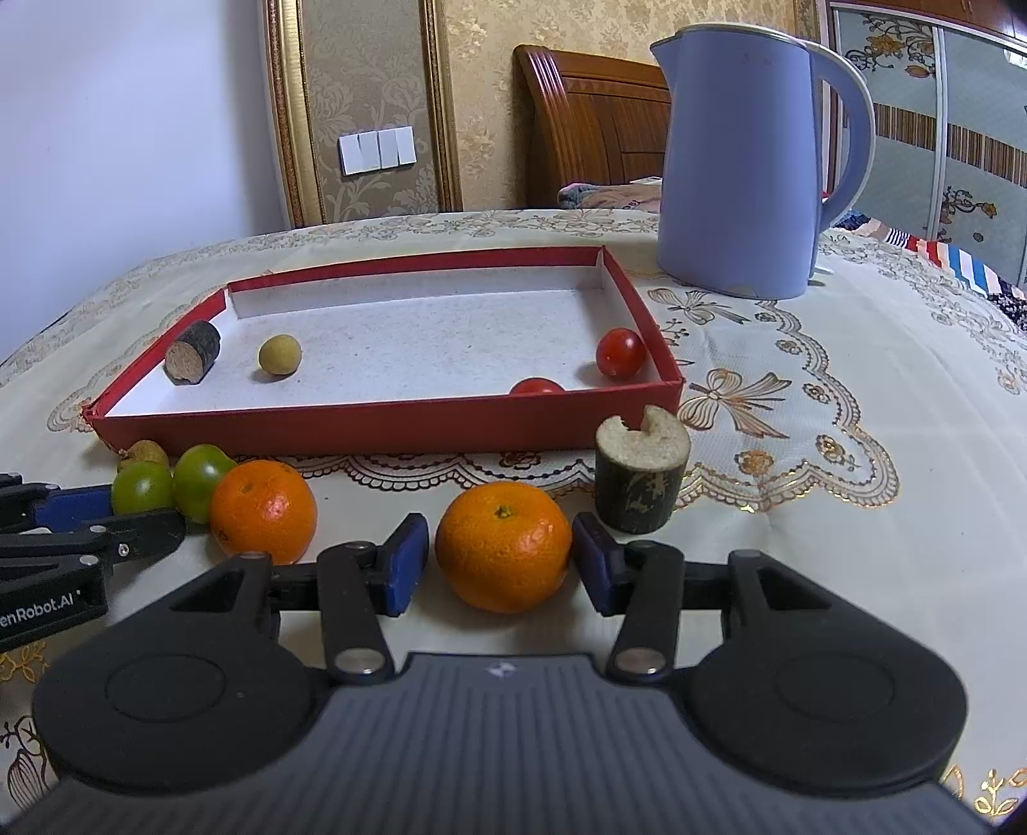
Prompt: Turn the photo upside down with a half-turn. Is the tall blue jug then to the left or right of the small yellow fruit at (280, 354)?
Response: left

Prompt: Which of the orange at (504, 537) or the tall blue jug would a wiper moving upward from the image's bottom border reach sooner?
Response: the orange

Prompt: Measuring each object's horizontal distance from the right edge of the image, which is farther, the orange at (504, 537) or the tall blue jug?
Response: the orange

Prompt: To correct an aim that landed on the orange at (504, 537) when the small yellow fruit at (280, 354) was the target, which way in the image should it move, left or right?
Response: left

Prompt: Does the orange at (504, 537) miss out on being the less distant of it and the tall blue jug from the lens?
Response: no

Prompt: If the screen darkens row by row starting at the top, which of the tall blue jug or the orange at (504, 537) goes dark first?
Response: the tall blue jug

